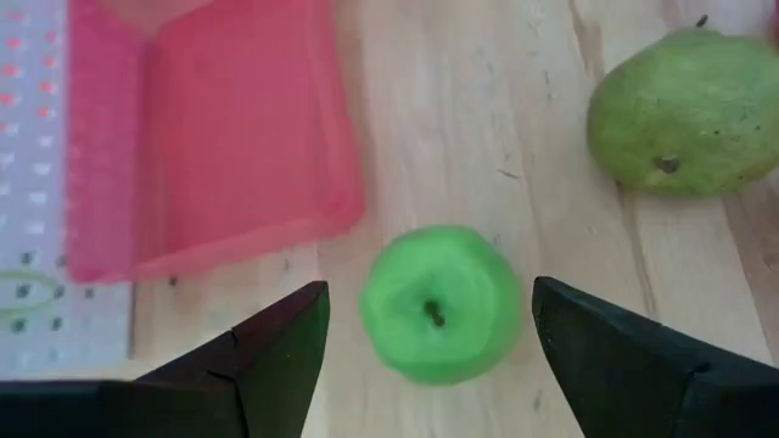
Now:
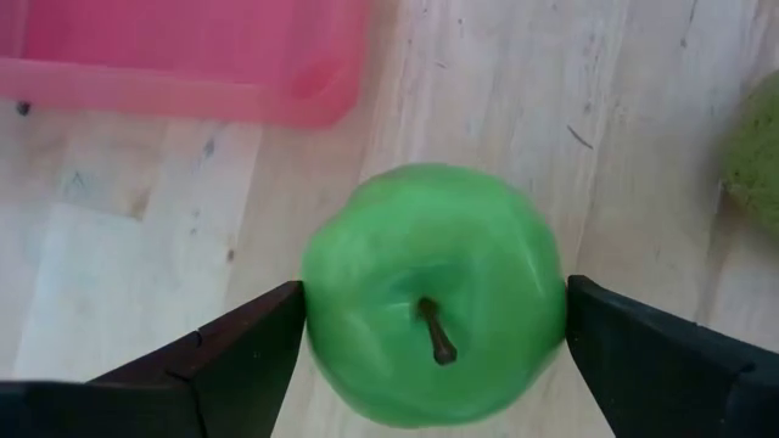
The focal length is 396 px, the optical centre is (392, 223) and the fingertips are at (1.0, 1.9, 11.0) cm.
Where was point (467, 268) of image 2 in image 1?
[447, 279]
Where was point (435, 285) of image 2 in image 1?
[431, 293]
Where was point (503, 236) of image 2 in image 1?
[461, 256]
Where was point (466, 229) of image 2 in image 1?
[441, 258]
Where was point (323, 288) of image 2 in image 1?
[375, 309]
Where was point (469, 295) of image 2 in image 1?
[452, 292]
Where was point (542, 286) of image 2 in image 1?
[490, 275]
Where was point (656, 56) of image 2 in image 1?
[537, 110]
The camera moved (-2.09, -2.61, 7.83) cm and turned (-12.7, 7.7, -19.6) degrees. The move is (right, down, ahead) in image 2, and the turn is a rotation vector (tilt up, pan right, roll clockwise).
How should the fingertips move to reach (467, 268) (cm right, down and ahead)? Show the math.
In image 1: (447, 279)
Lens distortion: small
Corrected for the turn = (447, 279) rotated by (12.7, -7.7, 19.6) degrees = (387, 198)
Shift in x = 387 - 467 = -80 px
Pixels from centre = 387 - 392 = -5 px
Depth = (focal length × move right - pixels from centre × move ahead) / shift = (396 × (-2.09) - (-5) × 7.83) / (-80) = (-827.64 - (-39.15)) / (-80) = -788.49 / (-80) = 9.9 cm
Right of the camera = (x - centre x) × depth / focal length = (467 - 392) × 9.9 / 396 = 1.9 cm
Down from the camera = (y - centre y) × depth / focal length = (268 - 223) × 9.9 / 396 = 1.1 cm
From the fingertips = (right, down, depth) - fingertips = (1.9, 1.1, 9.9) - (1.0, 1.9, 11.0) = (0.9, -0.8, -1.1) cm
Would closing now pinch that exact spot? maybe
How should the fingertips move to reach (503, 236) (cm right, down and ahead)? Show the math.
In image 1: (461, 256)
Lens distortion: small
Corrected for the turn = (461, 256) rotated by (12.7, -7.7, 19.6) degrees = (408, 182)
Shift in x = 408 - 503 = -95 px
Pixels from centre = 408 - 392 = 16 px
Depth = (focal length × move right - pixels from centre × move ahead) / shift = (396 × (-2.09) - 16 × 7.83) / (-95) = (-827.64 - 125.28) / (-95) = -952.92 / (-95) = 10.0 cm
Right of the camera = (x - centre x) × depth / focal length = (503 - 392) × 10.0 / 396 = 2.8 cm
Down from the camera = (y - centre y) × depth / focal length = (236 - 223) × 10.0 / 396 = 0.3 cm
From the fingertips = (right, down, depth) - fingertips = (2.8, 0.3, 10.0) - (1.0, 1.9, 11.0) = (1.8, -1.6, -1.0) cm
Would closing now pinch that exact spot? maybe
